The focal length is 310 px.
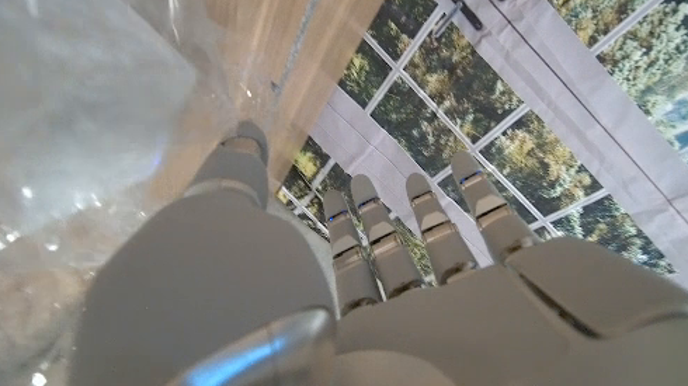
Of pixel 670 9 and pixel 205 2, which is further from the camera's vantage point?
pixel 670 9

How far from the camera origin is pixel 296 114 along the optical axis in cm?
53.3

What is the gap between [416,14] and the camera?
51.1 centimetres

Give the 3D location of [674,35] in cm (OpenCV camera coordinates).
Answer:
(41.3, -18.0, 36.9)

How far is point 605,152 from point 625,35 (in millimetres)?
160

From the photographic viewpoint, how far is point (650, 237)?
50.3 cm

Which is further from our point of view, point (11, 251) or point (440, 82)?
point (440, 82)

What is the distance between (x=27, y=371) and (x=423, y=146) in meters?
0.612

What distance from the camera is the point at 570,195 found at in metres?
0.536

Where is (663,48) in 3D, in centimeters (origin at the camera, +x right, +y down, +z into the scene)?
(41.0, -17.0, 37.9)

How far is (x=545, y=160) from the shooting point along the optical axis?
52.5cm

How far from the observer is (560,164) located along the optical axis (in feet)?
1.694

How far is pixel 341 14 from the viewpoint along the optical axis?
39.7 cm

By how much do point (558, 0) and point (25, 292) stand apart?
611mm

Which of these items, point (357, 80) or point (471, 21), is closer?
point (471, 21)

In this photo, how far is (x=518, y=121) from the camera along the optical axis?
51.3 cm

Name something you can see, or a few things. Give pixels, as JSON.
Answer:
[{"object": "wrap", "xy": [52, 105]}]

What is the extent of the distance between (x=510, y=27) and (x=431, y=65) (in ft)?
0.422
